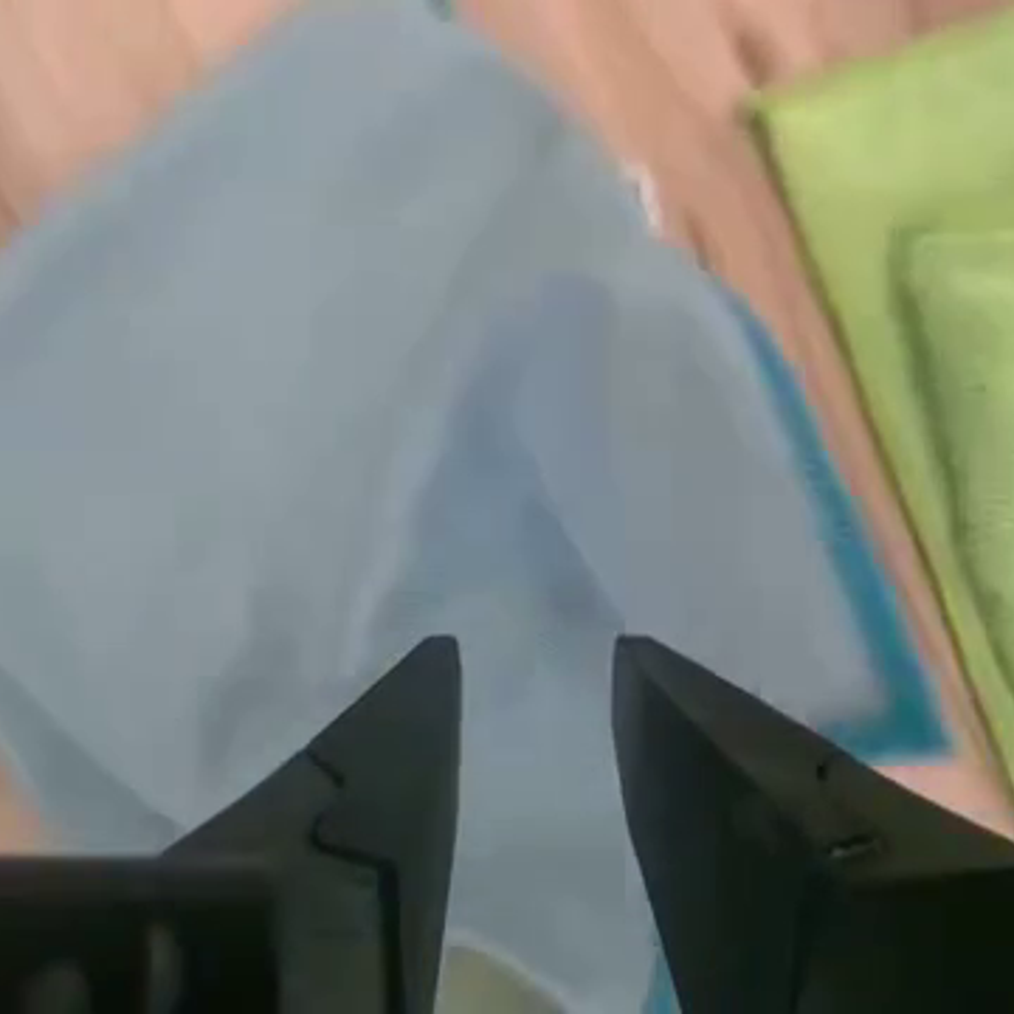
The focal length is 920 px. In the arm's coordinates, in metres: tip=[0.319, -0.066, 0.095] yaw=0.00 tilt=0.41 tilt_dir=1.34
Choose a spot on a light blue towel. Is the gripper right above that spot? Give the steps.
Light blue towel: at (336, 423)
Spot straight below the gripper: (450, 614)
Offset right in the image ≈ -0.026 m
Offset up in the image ≈ 0.044 m
Image right, in the arm's axes = (cos(yaw), sin(yaw)) = (cos(0.00), sin(0.00)) = (1.000, 0.000)
Image up, in the arm's axes = (-sin(yaw), cos(yaw)) = (0.000, 1.000)
Move = offset right × image right + offset up × image up = -0.026 × (1.000, 0.000) + 0.044 × (0.000, 1.000) = (-0.026, 0.044) m
Target = tip + move = (0.319, -0.066) + (-0.026, 0.044) = (0.293, -0.022) m
Length of the move = √((-0.026)² + 0.044²) = 0.051 m
Lined up (within 0.02 m)? 0.051 ≥ 0.02, so no
